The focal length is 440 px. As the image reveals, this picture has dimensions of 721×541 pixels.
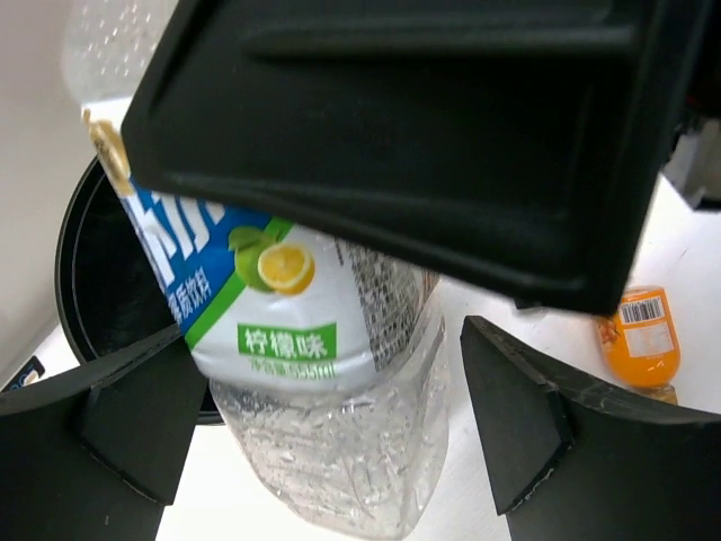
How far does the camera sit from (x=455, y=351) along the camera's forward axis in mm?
495

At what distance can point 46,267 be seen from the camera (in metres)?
0.578

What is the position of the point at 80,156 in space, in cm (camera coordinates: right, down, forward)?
(-31.9, -13.9, 51.5)

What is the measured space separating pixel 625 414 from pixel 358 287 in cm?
4.8

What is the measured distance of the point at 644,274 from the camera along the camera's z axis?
0.471 metres

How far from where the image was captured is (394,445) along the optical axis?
11.3cm

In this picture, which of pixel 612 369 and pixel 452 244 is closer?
pixel 452 244

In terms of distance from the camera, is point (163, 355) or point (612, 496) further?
point (163, 355)

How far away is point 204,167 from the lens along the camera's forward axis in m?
0.067

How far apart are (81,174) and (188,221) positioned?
0.552 m

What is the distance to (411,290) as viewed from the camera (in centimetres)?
9.6

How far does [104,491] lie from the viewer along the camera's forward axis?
0.087 metres

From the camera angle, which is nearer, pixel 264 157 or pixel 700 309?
pixel 264 157

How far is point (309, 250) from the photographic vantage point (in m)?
0.081

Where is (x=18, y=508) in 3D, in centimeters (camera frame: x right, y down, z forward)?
(-5.2, 3.6, 6.8)

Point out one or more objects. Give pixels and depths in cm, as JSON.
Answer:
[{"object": "orange bottle", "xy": [639, 338], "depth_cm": 39.7}]

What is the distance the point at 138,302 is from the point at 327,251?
0.334 m

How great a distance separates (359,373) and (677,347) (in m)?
0.418
